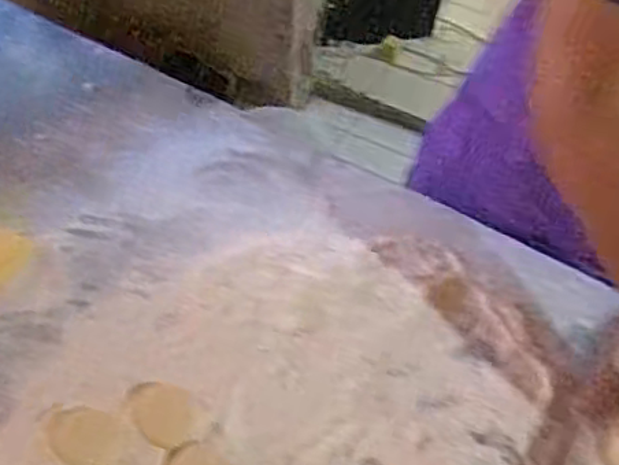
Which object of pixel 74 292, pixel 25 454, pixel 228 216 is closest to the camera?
pixel 25 454

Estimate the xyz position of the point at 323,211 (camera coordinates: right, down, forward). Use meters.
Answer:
(0.013, -0.020, 0.757)

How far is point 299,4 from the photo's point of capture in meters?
2.05

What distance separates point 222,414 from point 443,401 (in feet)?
0.58

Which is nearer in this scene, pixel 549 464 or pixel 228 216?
pixel 549 464

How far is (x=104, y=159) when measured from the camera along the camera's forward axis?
0.79 metres

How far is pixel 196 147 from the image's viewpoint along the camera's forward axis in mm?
804

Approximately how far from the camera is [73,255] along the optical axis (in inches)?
27.46

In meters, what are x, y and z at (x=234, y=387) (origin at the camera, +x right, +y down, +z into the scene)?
(-0.060, 0.124, 0.615)

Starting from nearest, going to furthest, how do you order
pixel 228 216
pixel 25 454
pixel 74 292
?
1. pixel 25 454
2. pixel 74 292
3. pixel 228 216

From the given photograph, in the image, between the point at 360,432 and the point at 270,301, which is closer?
the point at 360,432

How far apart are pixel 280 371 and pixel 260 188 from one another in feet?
0.70

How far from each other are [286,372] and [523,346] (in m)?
0.20

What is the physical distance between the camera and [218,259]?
2.326 ft

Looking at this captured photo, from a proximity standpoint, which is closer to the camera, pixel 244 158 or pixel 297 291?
pixel 297 291

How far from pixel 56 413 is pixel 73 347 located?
63 mm

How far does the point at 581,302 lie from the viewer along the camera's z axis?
27.52 inches

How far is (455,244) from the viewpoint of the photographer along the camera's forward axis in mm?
737

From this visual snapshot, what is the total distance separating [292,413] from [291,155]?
11.63 inches

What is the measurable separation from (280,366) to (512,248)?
252mm

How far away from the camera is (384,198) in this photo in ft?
2.52

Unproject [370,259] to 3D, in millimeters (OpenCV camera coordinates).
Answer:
(54, 25, 716)

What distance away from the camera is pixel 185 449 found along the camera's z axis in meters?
0.58
